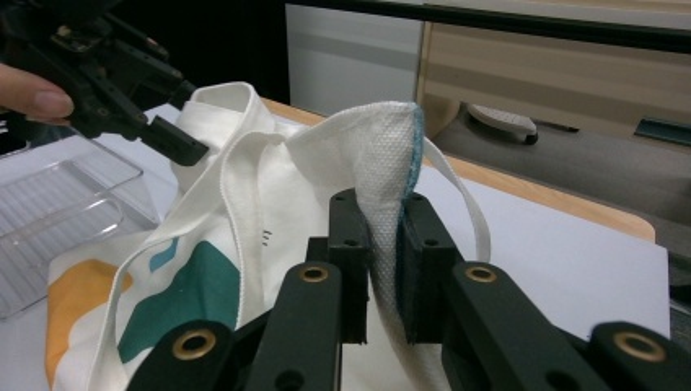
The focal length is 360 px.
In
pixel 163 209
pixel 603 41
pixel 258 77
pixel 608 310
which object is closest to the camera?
pixel 608 310

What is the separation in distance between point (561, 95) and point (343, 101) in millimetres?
939

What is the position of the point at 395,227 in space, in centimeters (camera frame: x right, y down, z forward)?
(1.3, 0.8, 9.3)

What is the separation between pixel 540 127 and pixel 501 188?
1738mm

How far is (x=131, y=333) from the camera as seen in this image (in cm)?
25.7

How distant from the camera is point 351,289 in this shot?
0.265ft

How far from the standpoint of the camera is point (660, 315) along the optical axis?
0.31 m

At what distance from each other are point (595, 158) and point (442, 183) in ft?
5.39

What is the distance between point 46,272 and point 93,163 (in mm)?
219

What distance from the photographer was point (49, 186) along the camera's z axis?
0.46 meters

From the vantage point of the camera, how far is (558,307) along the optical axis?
31.5 cm

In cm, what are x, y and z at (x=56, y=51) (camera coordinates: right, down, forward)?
(-17.4, -8.7, 21.3)

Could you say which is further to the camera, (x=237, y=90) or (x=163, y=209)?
(x=163, y=209)

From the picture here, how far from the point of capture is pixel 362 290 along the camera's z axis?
81mm

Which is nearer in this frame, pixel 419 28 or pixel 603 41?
pixel 603 41

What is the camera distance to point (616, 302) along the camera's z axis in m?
0.32

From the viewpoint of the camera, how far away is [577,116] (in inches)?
49.47

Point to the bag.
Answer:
(202,285)
